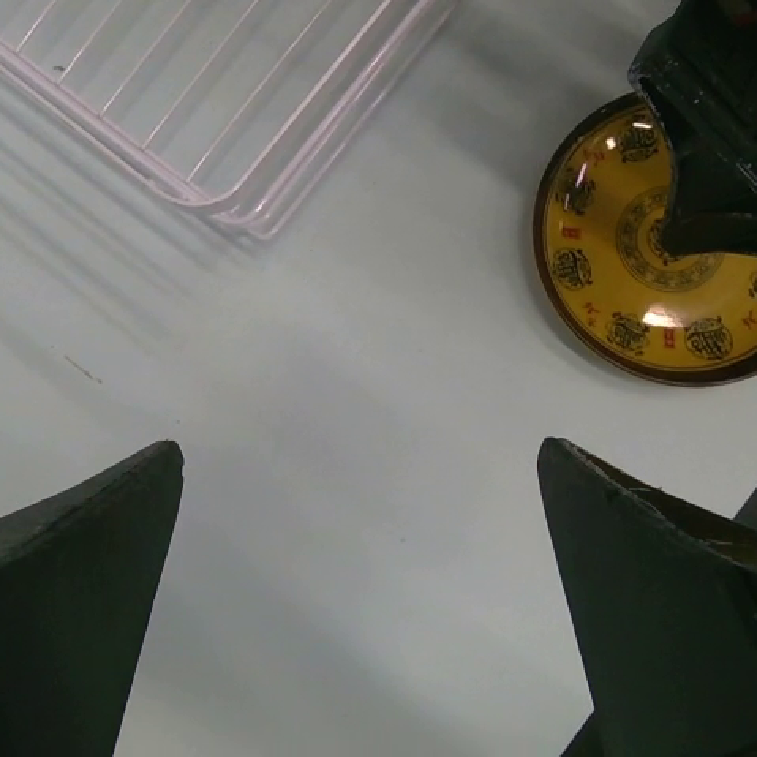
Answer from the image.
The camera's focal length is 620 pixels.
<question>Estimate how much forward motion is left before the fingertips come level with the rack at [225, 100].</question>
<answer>24.8 centimeters in the pointing direction.</answer>
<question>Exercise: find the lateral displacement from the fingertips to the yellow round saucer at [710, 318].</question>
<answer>17.2 centimeters to the right.</answer>
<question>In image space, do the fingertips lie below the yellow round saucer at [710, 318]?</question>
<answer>Yes.</answer>
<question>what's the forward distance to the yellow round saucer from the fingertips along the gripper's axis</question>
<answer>13.4 centimeters ahead.</answer>
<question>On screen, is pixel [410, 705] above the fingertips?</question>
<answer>No.</answer>
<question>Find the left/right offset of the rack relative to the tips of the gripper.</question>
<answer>Roughly 7.3 centimeters to the left.</answer>
